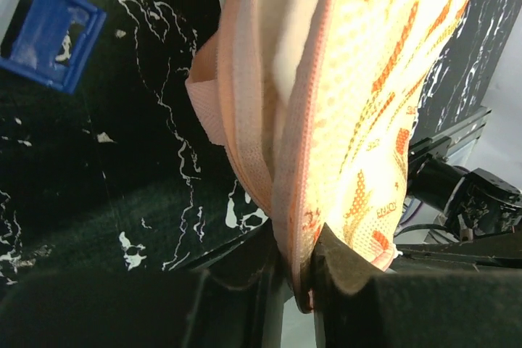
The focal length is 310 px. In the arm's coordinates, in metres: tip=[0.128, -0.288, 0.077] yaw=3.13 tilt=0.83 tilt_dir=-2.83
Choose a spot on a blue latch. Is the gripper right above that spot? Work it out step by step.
Blue latch: at (50, 65)
Where the gripper would land: (220, 162)
Gap right in the image: about -0.063 m
Gap up in the image: about 0.077 m
Image right, in the arm's axes = (cos(yaw), sin(yaw)) = (cos(3.13), sin(3.13)) = (-1.000, 0.012)
Image up, in the arm's axes = (-sin(yaw), cos(yaw)) = (-0.012, -1.000)
Move = gap right * image right + gap up * image up = -0.063 * (-1.000, 0.012) + 0.077 * (-0.012, -1.000) = (0.062, -0.078) m
Target = tip + move = (0.128, -0.288) + (0.062, -0.078) = (0.190, -0.366) m
Distance to move = sqrt(0.062^2 + (-0.078)^2) = 0.100 m
Lined up (within 0.02 m)? 0.100 >= 0.02, so no
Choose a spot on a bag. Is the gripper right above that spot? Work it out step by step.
Bag: at (310, 67)
Where the gripper would land: (220, 162)
Gap right in the image: about -0.017 m (measured in the arm's xy plane; from this camera angle, the point appears right of the landing spot)
Gap up in the image: about 0.078 m
Image right, in the arm's axes = (cos(yaw), sin(yaw)) = (cos(3.13), sin(3.13)) = (-1.000, 0.012)
Image up, in the arm's axes = (-sin(yaw), cos(yaw)) = (-0.012, -1.000)
Move = gap right * image right + gap up * image up = -0.017 * (-1.000, 0.012) + 0.078 * (-0.012, -1.000) = (0.016, -0.078) m
Target = tip + move = (0.128, -0.288) + (0.016, -0.078) = (0.144, -0.366) m
Distance to move = sqrt(0.016^2 + (-0.078)^2) = 0.080 m
Lined up (within 0.02 m)? 0.080 >= 0.02, so no
